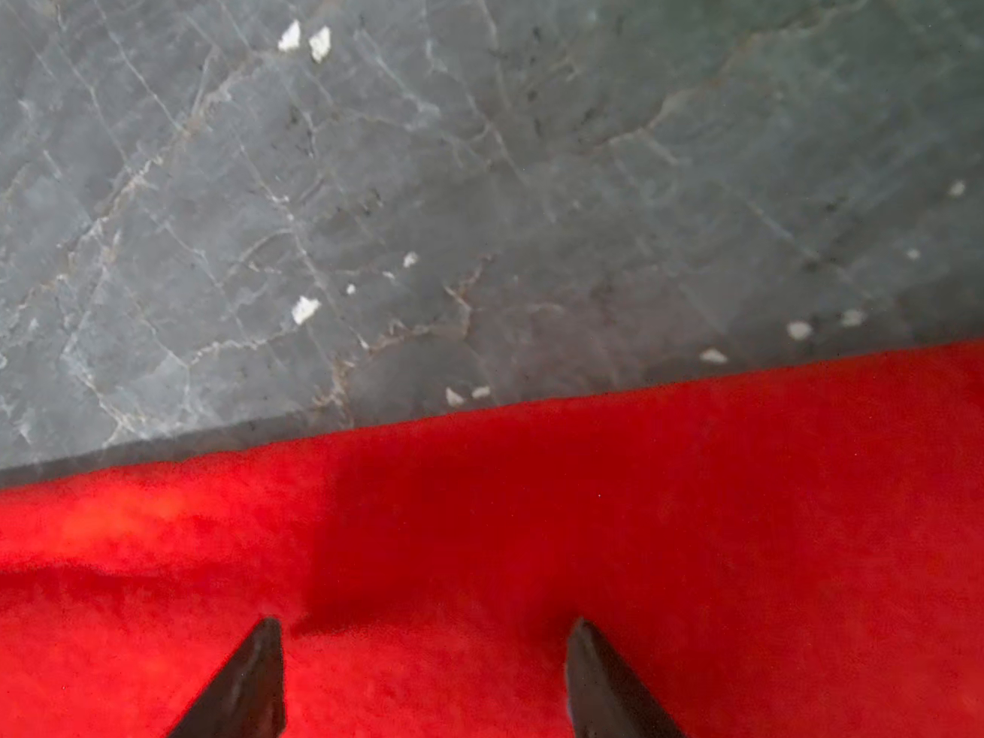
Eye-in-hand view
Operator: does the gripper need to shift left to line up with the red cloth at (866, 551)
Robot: nope
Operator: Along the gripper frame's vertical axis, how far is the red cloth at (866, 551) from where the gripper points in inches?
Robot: Shift 1.0 inches up to line up.
